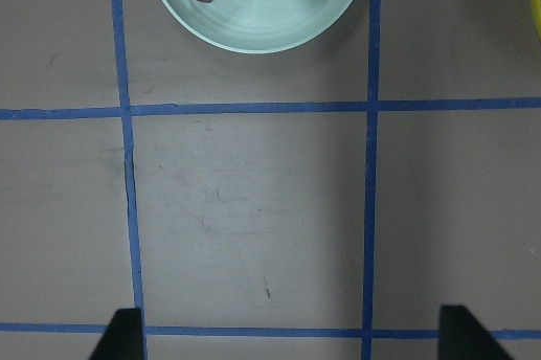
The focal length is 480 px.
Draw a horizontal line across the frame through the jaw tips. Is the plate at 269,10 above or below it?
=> The plate at 269,10 appears above the jaw tips in the frame.
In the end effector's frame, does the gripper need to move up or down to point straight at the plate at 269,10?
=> It's up in the gripper's frame.
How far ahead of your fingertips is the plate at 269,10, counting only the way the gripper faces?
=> About 12.1in along the axis.
